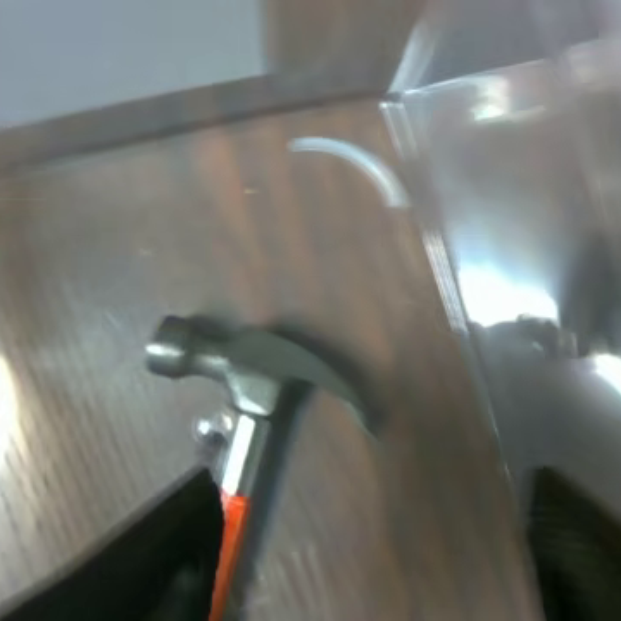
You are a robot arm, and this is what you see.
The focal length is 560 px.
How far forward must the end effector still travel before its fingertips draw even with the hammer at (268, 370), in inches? 3 inches
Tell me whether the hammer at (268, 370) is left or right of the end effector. left
